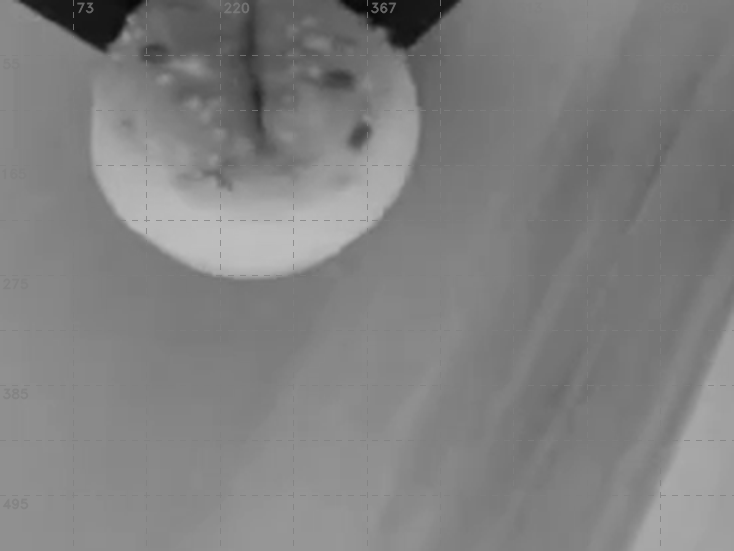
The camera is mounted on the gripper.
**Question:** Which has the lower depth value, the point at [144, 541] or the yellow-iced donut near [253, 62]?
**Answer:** The yellow-iced donut near [253, 62]

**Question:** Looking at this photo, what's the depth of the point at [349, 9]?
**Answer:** 3.2 inches

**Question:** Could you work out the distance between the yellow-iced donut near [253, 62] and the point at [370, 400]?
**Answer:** 2.2 inches

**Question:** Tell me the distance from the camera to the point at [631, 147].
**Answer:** 4.7 inches

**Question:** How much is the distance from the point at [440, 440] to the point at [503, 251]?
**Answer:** 1.1 inches

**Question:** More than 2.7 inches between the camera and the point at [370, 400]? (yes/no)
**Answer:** Yes

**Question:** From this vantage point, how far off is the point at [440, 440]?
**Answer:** 4.7 inches

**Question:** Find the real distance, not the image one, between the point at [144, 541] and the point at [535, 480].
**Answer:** 2.2 inches

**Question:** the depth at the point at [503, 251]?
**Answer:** 4.7 inches

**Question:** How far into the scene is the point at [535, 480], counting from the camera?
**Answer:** 4.6 inches

